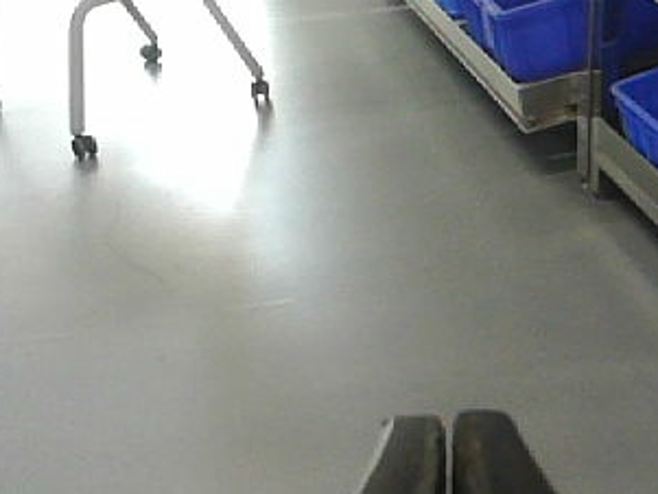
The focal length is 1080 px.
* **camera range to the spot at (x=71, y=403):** 1.77 m
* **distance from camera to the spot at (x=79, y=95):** 2.60 m
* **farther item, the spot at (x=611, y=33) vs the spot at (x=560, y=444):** the spot at (x=611, y=33)
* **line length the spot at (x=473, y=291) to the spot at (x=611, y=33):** 0.58 m
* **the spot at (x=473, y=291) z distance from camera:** 1.93 m
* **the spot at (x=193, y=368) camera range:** 1.82 m
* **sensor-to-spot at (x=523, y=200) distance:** 2.23 m
